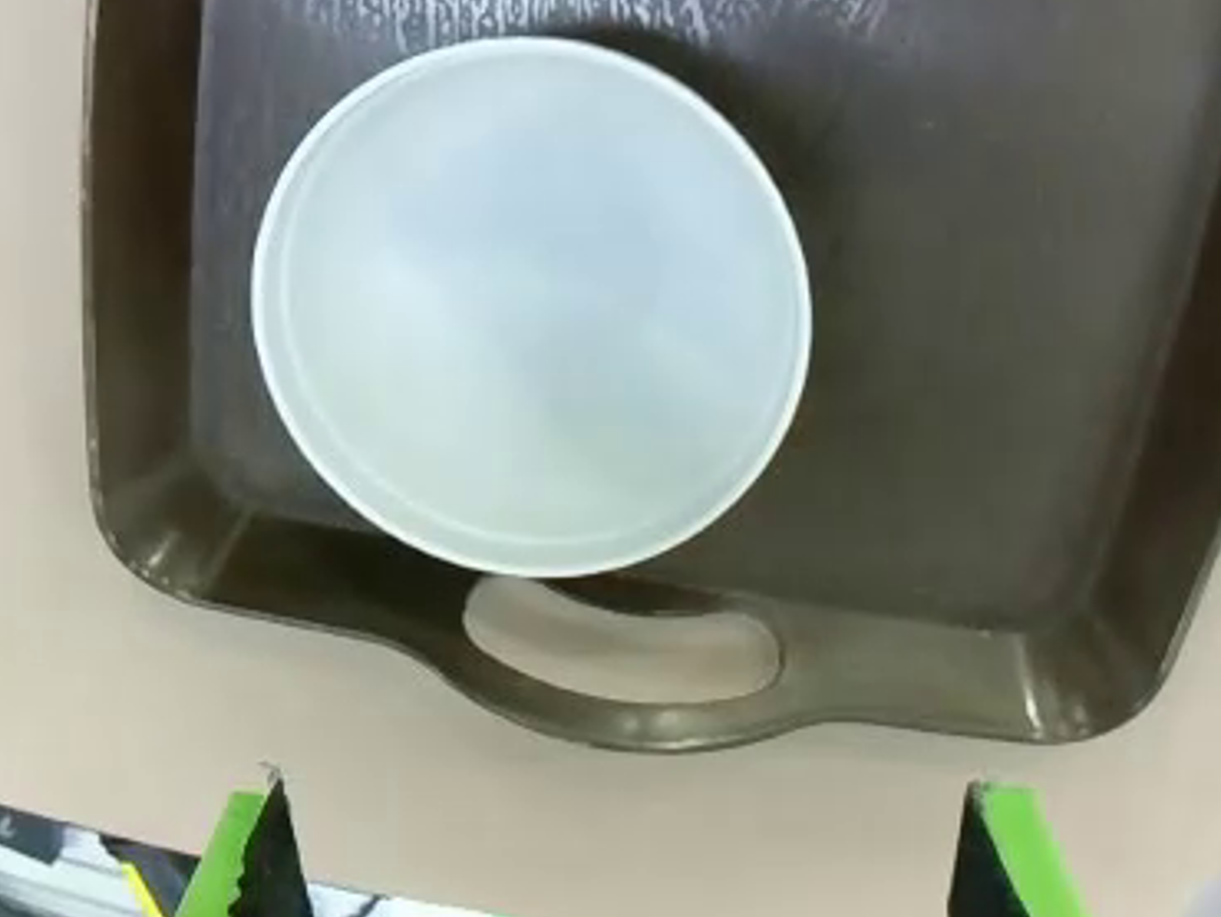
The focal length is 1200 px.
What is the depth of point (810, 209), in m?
0.275
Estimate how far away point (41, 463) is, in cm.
32.9
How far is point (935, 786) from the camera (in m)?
0.349
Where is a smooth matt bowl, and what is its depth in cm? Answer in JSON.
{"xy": [536, 285], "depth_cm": 28.4}
